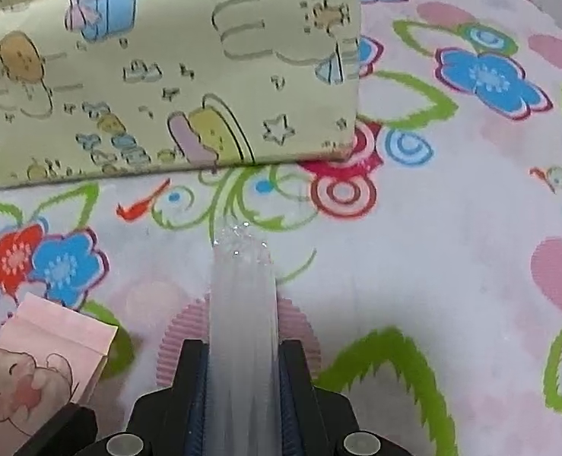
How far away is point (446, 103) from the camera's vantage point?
0.838ft

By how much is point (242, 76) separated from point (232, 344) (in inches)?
4.23

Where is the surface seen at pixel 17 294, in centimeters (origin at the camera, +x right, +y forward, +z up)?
(-11.4, 17.9, -2.9)

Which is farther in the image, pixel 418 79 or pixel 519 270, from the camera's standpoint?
pixel 418 79

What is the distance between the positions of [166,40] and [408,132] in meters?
0.135

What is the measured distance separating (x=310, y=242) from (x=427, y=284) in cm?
5.1

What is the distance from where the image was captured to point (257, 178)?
21.9 centimetres

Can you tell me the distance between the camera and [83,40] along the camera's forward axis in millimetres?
155

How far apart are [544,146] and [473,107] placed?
0.048 metres

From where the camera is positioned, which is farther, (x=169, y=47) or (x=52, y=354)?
(x=169, y=47)

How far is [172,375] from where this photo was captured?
0.156 metres

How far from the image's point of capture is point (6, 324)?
132 millimetres

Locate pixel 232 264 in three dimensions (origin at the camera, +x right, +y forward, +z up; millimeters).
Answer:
(-16, 150, -12)

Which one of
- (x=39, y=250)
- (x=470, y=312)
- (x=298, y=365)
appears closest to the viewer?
(x=298, y=365)

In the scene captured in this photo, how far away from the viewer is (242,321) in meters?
0.131

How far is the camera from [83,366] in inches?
4.93

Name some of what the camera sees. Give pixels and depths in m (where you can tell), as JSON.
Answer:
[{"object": "clear plastic packet", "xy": [242, 401]}, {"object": "pale yellow fabric box", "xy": [145, 58], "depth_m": 0.167}]

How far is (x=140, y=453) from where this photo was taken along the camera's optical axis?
2.87 inches
